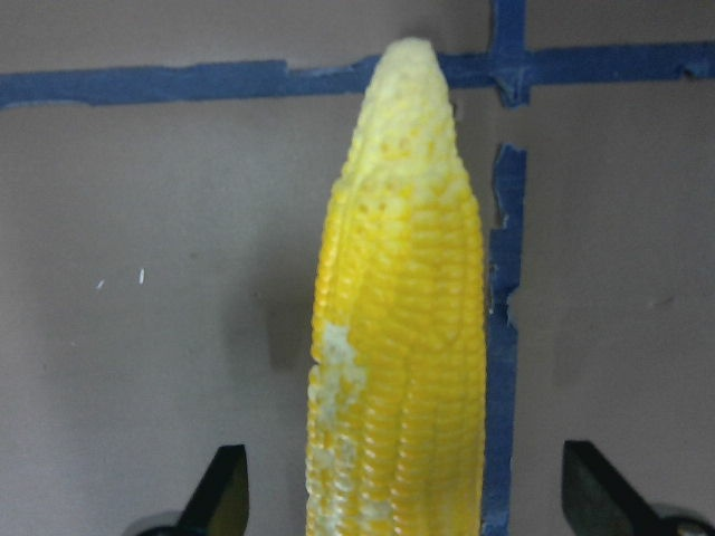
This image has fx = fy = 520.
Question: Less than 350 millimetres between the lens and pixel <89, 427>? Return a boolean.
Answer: true

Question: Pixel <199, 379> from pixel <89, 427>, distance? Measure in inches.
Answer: It comes to 1.7 inches.

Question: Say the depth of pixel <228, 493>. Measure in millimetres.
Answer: That's 119 millimetres.

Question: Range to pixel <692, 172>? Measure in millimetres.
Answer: That's 152 millimetres.

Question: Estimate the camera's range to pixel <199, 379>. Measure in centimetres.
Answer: The depth is 17.0 centimetres.

